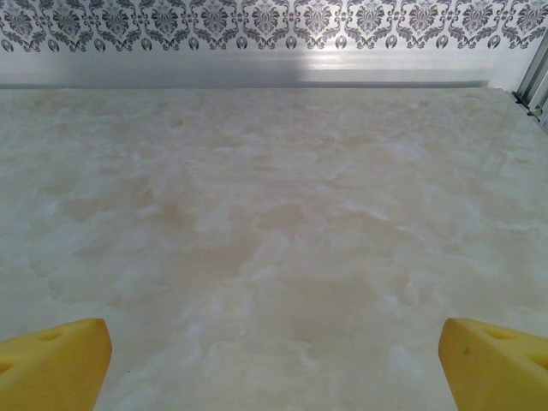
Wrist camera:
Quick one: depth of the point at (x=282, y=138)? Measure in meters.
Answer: Approximately 0.331 metres.
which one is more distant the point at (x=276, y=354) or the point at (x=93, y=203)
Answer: The point at (x=93, y=203).
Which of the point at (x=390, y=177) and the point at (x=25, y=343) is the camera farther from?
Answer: The point at (x=390, y=177).
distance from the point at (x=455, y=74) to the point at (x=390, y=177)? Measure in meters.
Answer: Approximately 0.237 metres.
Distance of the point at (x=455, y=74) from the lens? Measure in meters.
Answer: Approximately 0.421 metres.
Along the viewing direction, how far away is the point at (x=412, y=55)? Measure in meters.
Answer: Approximately 0.409 metres.
